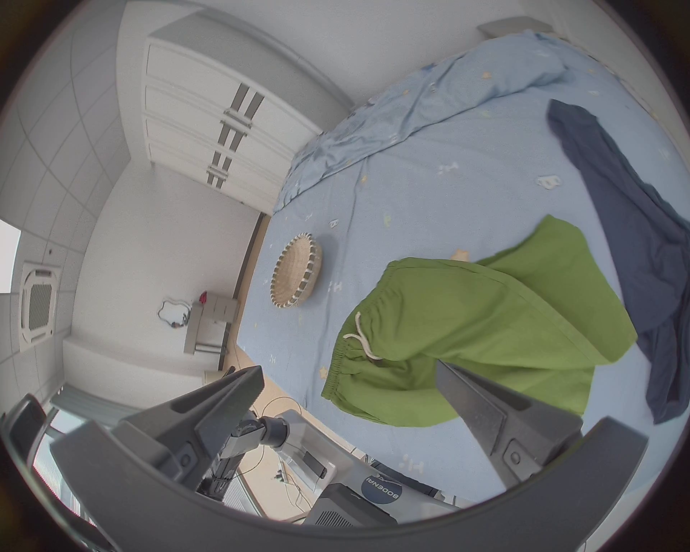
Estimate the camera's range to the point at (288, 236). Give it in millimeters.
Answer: 926
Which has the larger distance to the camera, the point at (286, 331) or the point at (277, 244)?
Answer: point at (277, 244)
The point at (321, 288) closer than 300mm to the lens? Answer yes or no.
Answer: No
